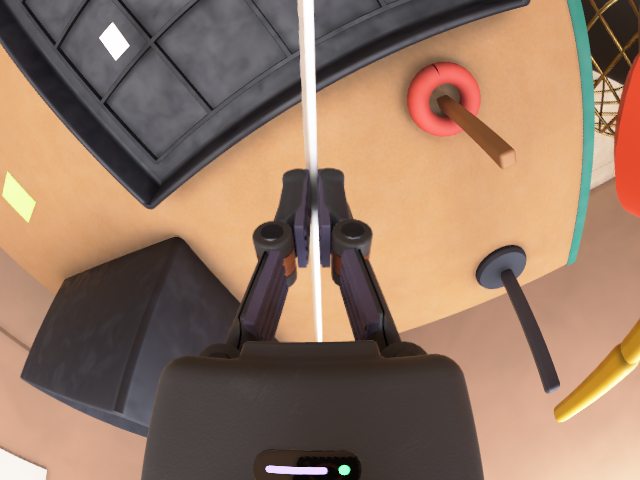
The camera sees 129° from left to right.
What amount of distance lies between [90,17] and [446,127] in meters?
0.453

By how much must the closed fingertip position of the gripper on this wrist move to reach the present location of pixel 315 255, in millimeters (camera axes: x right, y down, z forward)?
(0, 26, 37)

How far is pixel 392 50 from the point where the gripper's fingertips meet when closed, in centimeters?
18.4

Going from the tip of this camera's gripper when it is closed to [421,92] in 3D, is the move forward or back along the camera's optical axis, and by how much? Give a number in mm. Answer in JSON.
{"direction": "forward", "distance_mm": 129}

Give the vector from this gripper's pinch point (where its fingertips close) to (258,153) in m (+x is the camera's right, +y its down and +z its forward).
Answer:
(-0.075, -0.093, 0.208)

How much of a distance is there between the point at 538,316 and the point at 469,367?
42.4 centimetres

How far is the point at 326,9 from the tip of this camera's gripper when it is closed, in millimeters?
229

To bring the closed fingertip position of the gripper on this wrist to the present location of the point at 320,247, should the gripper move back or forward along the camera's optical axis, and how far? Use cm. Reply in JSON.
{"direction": "back", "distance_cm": 1.9}

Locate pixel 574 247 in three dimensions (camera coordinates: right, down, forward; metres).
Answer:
(0.591, 0.017, 0.474)

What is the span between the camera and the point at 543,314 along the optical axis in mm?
1043

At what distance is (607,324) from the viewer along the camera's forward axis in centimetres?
79.1

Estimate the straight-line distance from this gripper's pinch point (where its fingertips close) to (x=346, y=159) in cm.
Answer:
23.6

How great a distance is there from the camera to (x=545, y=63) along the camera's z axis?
23.5 cm

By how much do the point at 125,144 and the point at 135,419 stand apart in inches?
13.94

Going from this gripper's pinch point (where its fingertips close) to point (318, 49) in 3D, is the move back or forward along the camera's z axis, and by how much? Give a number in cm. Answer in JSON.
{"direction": "forward", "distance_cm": 11.4}

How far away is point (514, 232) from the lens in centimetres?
44.3

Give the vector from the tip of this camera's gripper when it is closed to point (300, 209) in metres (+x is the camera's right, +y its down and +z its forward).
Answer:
(-0.005, 0.005, -0.022)

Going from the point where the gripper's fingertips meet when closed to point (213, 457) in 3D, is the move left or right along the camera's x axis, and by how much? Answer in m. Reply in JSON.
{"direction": "left", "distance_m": 0.017}

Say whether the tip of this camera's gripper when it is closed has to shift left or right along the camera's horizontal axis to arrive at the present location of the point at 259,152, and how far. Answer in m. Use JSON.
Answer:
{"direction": "left", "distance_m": 0.074}

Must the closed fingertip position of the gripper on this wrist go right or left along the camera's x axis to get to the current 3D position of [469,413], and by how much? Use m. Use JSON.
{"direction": "right", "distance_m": 0.034}
